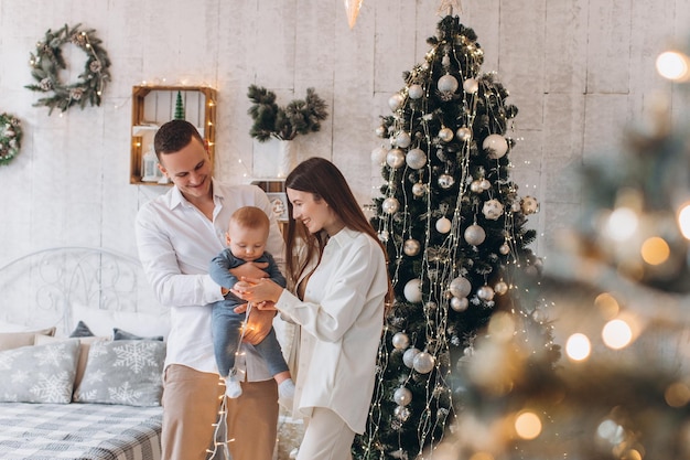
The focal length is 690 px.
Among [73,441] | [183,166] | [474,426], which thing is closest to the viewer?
[474,426]

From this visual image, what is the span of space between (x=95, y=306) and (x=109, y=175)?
879 mm

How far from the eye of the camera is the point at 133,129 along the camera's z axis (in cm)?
447

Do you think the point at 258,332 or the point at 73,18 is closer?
the point at 258,332

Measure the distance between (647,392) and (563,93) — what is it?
380cm

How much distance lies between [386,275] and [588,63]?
248 centimetres

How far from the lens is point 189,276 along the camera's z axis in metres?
2.32

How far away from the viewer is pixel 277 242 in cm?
256

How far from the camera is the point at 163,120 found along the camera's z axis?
453cm

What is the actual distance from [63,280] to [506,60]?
3.22 metres

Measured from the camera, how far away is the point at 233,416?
7.62ft

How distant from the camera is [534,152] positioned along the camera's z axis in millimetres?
4129

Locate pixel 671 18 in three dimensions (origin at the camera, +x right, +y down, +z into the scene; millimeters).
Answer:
(1907, -1235, 4008)

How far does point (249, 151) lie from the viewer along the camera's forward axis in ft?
14.6

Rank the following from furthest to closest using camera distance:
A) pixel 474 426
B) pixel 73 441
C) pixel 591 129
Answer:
1. pixel 591 129
2. pixel 73 441
3. pixel 474 426

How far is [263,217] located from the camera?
236 centimetres

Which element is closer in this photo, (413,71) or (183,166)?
(183,166)

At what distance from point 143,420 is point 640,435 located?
10.9ft

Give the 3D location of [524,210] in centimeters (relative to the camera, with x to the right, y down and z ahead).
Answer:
(85, -9, 325)

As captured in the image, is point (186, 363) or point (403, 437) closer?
point (186, 363)

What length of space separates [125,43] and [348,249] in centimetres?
303

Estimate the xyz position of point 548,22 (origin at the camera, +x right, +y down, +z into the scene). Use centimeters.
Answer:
(122, -124, 411)

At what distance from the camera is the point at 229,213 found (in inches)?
97.3
